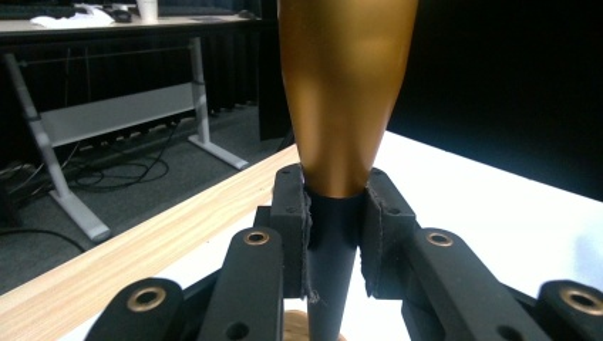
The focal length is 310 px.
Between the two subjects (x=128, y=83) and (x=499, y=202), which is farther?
(x=128, y=83)

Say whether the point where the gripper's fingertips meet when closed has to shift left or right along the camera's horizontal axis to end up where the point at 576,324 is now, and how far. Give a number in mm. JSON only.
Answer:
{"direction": "right", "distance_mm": 34}

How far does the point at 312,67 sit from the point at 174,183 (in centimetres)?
165.6

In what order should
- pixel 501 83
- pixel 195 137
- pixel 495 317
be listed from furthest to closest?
pixel 195 137 → pixel 501 83 → pixel 495 317

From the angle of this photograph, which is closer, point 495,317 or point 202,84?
point 495,317

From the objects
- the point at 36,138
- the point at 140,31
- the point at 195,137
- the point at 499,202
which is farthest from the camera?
the point at 195,137

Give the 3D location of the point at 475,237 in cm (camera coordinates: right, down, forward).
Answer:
(19.6, 7.6, 34.2)

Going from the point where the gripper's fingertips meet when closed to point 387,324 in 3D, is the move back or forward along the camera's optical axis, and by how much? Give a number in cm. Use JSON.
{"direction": "forward", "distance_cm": 13.8}

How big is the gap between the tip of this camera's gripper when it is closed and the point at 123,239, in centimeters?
31.3

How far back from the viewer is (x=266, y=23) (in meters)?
1.340

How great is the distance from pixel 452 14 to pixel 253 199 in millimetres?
688

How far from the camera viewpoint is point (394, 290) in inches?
3.18

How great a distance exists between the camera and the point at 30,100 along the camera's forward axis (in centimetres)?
119.4

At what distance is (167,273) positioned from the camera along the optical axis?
286mm

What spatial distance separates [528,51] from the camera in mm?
640

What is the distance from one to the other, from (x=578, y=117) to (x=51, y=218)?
183.3cm

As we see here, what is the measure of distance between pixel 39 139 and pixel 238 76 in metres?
1.354

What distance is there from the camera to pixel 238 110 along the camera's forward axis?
2444 mm

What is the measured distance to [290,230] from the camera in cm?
7.8

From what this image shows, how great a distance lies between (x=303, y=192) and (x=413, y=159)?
1.430ft

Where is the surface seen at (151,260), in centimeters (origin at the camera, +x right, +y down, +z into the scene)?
(-15.2, 9.3, 31.4)

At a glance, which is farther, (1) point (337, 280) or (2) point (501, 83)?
(2) point (501, 83)

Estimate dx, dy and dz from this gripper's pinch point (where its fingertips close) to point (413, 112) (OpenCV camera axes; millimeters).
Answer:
(318, -173, 781)

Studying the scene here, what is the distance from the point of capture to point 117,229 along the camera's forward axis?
1.290 m

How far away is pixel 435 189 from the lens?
16.54 inches

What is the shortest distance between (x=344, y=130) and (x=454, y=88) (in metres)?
0.830

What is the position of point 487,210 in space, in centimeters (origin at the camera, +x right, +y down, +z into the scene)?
(23.6, 5.2, 38.5)
